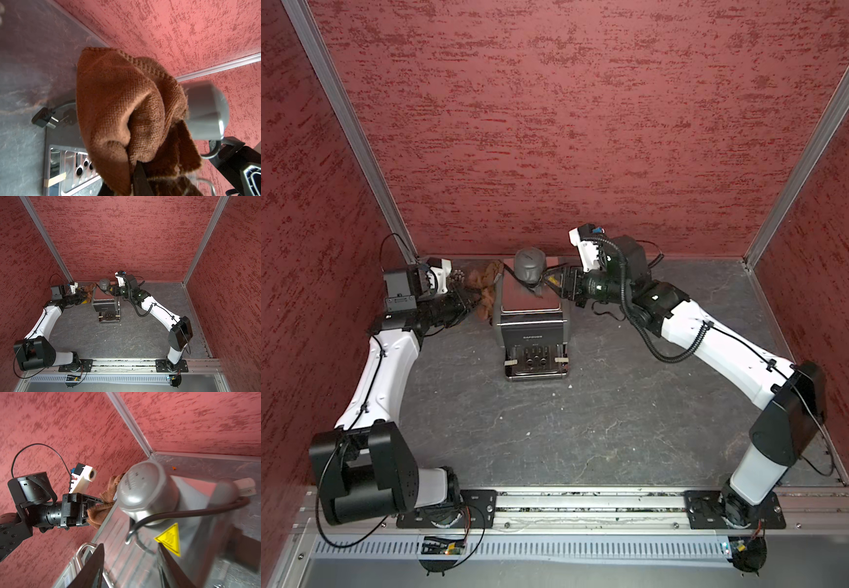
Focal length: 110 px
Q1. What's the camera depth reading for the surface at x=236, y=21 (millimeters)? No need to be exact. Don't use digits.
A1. four hundred forty millimetres

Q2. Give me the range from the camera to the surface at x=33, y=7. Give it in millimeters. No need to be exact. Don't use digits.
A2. two hundred sixty-two millimetres

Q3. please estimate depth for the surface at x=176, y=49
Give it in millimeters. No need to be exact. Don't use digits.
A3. five hundred seventy-five millimetres

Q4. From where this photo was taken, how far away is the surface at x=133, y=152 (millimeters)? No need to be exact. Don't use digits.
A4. seventy millimetres

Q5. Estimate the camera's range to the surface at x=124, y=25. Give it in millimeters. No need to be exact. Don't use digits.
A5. four hundred twenty-four millimetres

